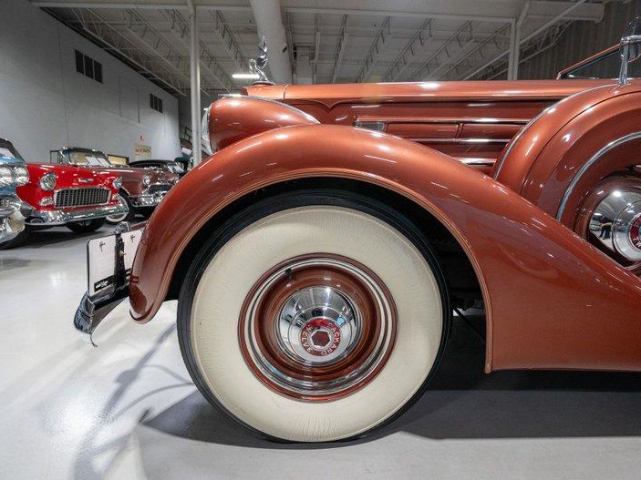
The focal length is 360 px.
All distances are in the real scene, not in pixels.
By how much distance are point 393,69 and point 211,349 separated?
43.6ft

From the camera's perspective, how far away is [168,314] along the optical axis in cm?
230

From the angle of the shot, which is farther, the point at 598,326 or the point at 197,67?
the point at 197,67

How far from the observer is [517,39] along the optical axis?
24.8ft

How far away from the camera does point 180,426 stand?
1222mm

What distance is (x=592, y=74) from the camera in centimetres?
978

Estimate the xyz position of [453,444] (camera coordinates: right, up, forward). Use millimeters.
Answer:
(419, -642, 1137)

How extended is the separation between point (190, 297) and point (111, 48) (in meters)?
13.9

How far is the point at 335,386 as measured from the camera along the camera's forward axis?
112 cm

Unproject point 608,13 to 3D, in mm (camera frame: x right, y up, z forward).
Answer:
(6317, 4976, 7907)

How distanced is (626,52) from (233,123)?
4.66ft

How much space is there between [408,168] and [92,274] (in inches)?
42.5

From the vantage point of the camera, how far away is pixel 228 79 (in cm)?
1451

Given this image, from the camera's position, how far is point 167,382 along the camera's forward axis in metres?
1.51

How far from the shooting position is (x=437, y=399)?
4.52ft

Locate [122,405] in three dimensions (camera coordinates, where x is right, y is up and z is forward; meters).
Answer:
(-0.73, -0.61, 1.34)

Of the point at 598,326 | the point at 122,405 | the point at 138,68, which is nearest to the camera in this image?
the point at 598,326

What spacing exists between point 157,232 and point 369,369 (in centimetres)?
76

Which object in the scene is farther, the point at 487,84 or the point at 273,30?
the point at 273,30

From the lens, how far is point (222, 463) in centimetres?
105

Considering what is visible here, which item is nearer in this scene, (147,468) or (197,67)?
(147,468)

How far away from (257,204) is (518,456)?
1.08 meters

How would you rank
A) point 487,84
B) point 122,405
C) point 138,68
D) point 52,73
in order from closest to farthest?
point 122,405
point 487,84
point 52,73
point 138,68
